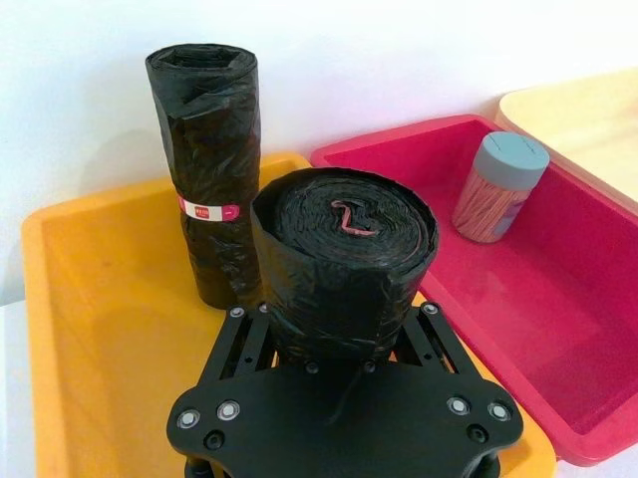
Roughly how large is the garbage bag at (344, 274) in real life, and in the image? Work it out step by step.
Actual span ≈ 6.0 cm
Edge pixels: (344, 169), (344, 358)
Span in the image = 358 - 169 = 189 px
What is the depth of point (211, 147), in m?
0.18
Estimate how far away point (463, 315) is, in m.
0.20
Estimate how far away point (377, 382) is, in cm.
10.8
